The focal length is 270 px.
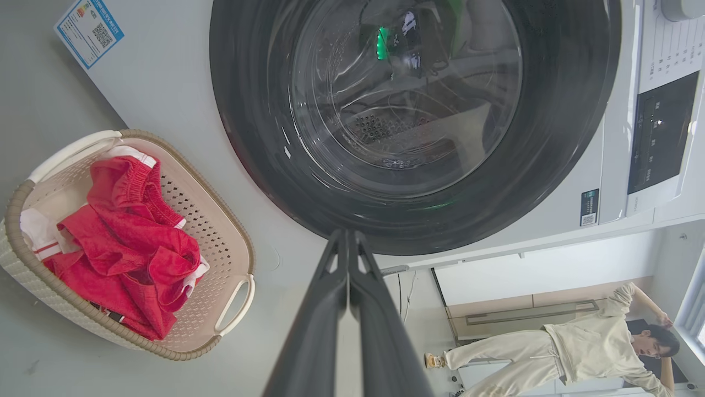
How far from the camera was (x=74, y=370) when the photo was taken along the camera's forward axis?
0.32 meters

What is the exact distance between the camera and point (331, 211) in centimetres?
40.7

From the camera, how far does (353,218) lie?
0.41m

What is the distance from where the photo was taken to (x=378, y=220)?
407mm

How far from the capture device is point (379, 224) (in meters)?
0.41
